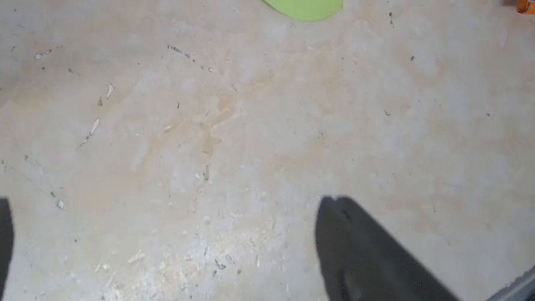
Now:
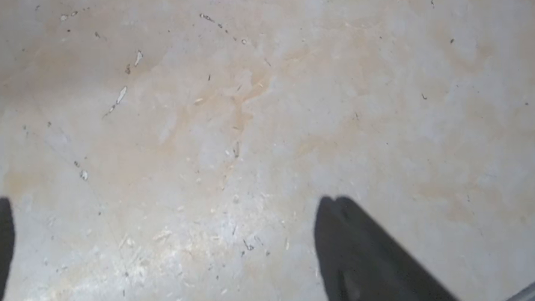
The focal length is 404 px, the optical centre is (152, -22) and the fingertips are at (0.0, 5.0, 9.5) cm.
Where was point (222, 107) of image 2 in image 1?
[191, 133]
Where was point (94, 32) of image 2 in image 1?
[67, 69]
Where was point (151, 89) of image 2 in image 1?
[122, 119]
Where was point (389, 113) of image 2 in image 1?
[354, 130]
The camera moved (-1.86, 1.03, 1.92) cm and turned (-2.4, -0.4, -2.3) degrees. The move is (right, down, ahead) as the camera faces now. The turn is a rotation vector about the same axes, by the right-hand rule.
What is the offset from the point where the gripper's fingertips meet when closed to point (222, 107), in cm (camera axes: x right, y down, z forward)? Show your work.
Match in image 1: (191, 133)
Lens distortion: small
Corrected for the turn = (191, 133) rotated by (2.4, 0.4, 2.3) degrees = (187, 115)
Disparity in x = 187 - 222 = -35 px
Pixels from centre = 187 - 152 = 35 px
Depth = (focal length · move right - pixels from centre · move ahead) / disparity = (404 · (-1.86) - 35 · 1.92) / (-35) = (-751.44 - 67.2) / (-35) = -818.64 / (-35) = 23.4 cm
Right of the camera ≈ 4.0 cm
Down from the camera ≈ 7.0 cm
Offset = (right, down, depth) - fingertips = (4.0, 7.0, 23.4) - (0.0, 5.0, 9.5) = (4.0, 2.0, 13.9) cm
Between the fingers? no
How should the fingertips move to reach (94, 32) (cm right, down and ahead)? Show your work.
Match in image 1: (67, 69)
Lens distortion: small
Corrected for the turn = (67, 69) rotated by (2.4, 0.4, 2.3) degrees = (67, 48)
Disparity in x = 67 - 94 = -27 px
Pixels from centre = 67 - 152 = -85 px
Depth = (focal length · move right - pixels from centre · move ahead) / disparity = (404 · (-1.86) - (-85) · 1.92) / (-27) = (-751.44 - (-163.2)) / (-27) = -588.24 / (-27) = 21.8 cm
Right of the camera ≈ -3.1 cm
Down from the camera ≈ 2.7 cm
Offset = (right, down, depth) - fingertips = (-3.1, 2.7, 21.8) - (0.0, 5.0, 9.5) = (-3.1, -2.3, 12.3) cm
Between the fingers? no
